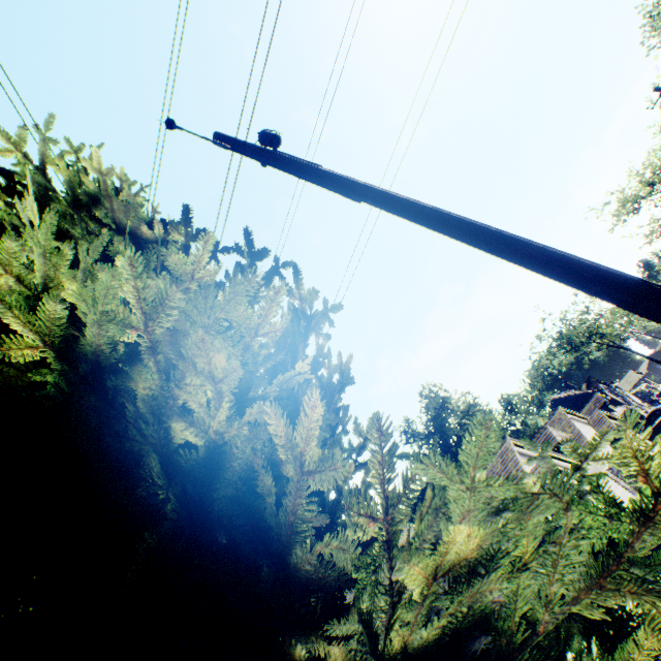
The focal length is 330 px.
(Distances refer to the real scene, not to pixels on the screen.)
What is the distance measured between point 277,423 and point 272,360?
767 mm

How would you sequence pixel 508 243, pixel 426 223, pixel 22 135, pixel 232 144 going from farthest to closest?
pixel 232 144, pixel 22 135, pixel 426 223, pixel 508 243

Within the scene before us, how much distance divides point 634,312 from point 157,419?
111 inches

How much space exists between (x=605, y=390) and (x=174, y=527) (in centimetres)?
6494

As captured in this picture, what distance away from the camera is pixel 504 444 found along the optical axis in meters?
24.1

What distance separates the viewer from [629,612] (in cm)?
212

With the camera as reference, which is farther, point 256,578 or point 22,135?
point 22,135

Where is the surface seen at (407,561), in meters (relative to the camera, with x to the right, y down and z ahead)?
(0.24, 0.72, 1.04)

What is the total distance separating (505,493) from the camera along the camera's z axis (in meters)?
1.03

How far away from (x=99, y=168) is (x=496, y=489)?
4.49 metres

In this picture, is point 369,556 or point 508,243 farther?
point 508,243

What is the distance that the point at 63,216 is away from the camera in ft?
11.8

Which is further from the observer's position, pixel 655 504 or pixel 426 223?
pixel 426 223

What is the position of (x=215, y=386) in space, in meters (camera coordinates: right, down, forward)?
(-0.49, 0.24, 1.41)

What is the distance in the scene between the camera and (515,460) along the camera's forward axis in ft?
72.6

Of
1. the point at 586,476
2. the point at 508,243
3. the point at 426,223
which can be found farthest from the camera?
the point at 426,223

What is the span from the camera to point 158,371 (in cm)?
151

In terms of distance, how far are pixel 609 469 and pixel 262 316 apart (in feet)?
114

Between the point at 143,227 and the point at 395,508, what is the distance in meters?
3.99

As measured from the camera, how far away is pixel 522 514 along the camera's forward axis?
1075mm

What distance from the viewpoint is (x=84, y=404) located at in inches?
53.0

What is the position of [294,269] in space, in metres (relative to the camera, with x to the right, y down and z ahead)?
(-0.34, -0.59, 3.16)

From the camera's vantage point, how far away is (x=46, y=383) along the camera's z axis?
5.48 ft
